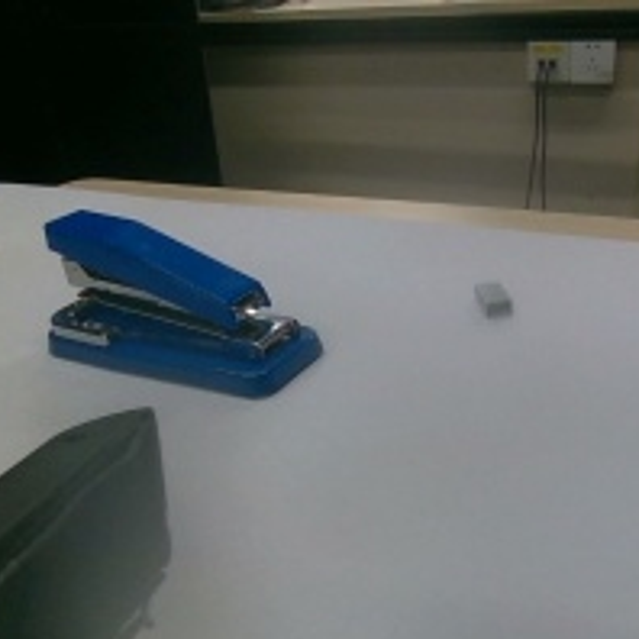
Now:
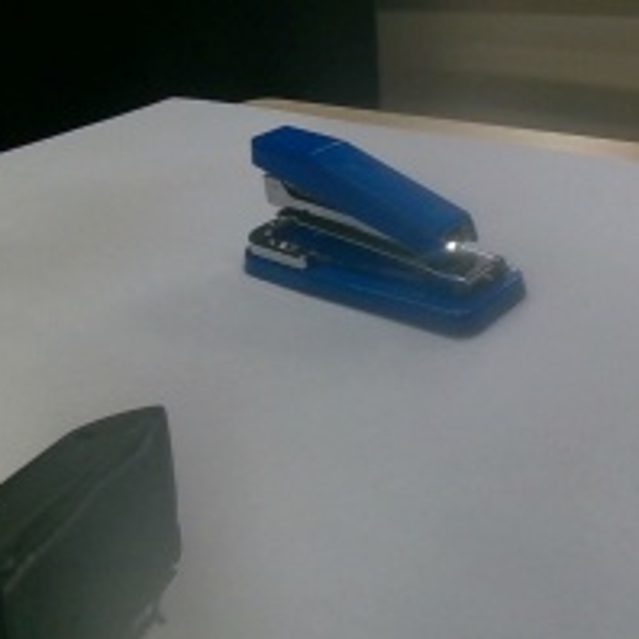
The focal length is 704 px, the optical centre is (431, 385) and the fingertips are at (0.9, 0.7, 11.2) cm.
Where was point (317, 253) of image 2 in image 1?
[120, 329]
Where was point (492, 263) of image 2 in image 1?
[286, 325]
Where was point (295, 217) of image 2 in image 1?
[97, 297]
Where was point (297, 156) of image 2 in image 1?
[91, 239]
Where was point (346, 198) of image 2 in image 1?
[141, 275]
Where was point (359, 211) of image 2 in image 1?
[155, 287]
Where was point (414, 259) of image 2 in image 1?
[210, 328]
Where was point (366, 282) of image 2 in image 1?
[167, 353]
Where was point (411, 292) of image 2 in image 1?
[211, 359]
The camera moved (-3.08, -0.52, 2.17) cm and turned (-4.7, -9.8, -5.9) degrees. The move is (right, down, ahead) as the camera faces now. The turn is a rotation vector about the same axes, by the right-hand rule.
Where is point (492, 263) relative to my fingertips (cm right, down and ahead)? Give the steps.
In image 1: (286, 325)
Lens distortion: small
Without the rotation = (286, 325) rotated by (4.7, 9.8, 5.9) degrees = (417, 260)
Shift in x = 417 - 492 = -75 px
Pixels from centre = 417 - 431 = -14 px
Depth = (focal length * move right - pixels from centre * move ahead) / shift = (704 * (-3.08) - (-14) * 2.17) / (-75) = (-2168.32 - (-30.38)) / (-75) = -2137.94 / (-75) = 28.5 cm
Right of the camera = (x - centre x) * depth / focal length = (492 - 431) * 28.5 / 704 = 2.5 cm
Down from the camera = (y - centre y) * depth / focal length = (263 - 385) * 28.5 / 704 = -4.9 cm
From the fingertips = (right, down, depth) - fingertips = (2.5, -4.9, 28.5) - (0.9, 0.7, 11.2) = (1.6, -5.6, 17.3) cm
Between the fingers? no
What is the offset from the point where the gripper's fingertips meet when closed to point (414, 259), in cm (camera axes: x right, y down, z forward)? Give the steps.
In image 1: (210, 328)
Lens distortion: small
Without the rotation = (210, 328) rotated by (4.7, 9.8, 5.9) degrees = (345, 257)
Shift in x = 345 - 414 = -69 px
Pixels from centre = 345 - 431 = -86 px
Depth = (focal length * move right - pixels from centre * move ahead) / shift = (704 * (-3.08) - (-86) * 2.17) / (-69) = (-2168.32 - (-186.62)) / (-69) = -1981.7 / (-69) = 28.7 cm
Right of the camera = (x - centre x) * depth / focal length = (414 - 431) * 28.7 / 704 = -0.7 cm
Down from the camera = (y - centre y) * depth / focal length = (259 - 385) * 28.7 / 704 = -5.1 cm
From the fingertips = (right, down, depth) - fingertips = (-0.7, -5.1, 28.7) - (0.9, 0.7, 11.2) = (-1.6, -5.8, 17.5) cm
Between the fingers? no
